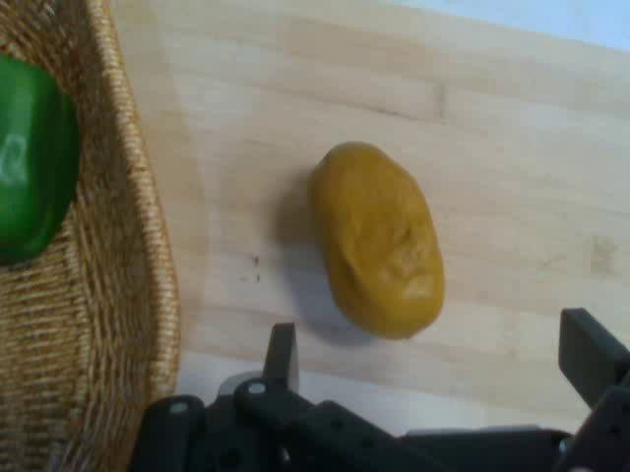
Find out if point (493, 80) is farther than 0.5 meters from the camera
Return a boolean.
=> false
